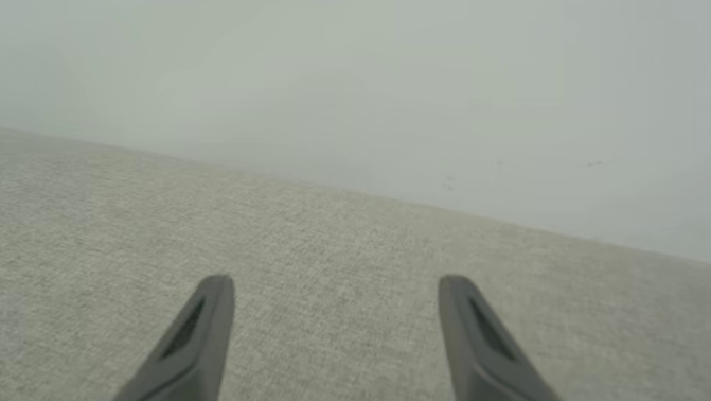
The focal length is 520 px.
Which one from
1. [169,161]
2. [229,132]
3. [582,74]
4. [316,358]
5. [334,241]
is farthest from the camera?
[229,132]

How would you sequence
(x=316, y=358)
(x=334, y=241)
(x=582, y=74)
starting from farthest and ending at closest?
(x=582, y=74)
(x=334, y=241)
(x=316, y=358)

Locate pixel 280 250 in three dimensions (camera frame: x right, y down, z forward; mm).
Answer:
(-32, 21, 216)

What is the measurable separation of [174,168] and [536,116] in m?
0.290

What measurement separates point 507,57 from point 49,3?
1.539 ft

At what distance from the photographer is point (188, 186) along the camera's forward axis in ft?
0.942

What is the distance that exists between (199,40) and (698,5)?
16.13 inches

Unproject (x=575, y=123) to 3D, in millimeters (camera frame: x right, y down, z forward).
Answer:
(176, -61, 433)

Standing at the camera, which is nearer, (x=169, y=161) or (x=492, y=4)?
(x=169, y=161)

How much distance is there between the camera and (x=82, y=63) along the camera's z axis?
56.7 centimetres

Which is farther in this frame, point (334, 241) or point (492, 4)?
point (492, 4)

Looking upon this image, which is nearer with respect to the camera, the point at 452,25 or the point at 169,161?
the point at 169,161

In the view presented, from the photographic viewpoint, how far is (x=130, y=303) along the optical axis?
6.80 inches

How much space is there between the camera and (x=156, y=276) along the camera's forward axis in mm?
190

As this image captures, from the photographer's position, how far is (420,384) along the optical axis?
148 millimetres

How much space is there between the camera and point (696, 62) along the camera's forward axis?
1.284 ft

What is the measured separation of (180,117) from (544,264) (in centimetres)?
43.5

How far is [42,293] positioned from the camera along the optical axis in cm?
17.5

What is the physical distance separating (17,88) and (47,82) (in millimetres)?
52

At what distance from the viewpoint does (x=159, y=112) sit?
558mm

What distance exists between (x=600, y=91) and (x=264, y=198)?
288 mm

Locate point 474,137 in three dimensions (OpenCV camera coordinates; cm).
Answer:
(10.2, -5.4, 46.2)

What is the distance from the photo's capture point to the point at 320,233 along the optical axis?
0.776ft
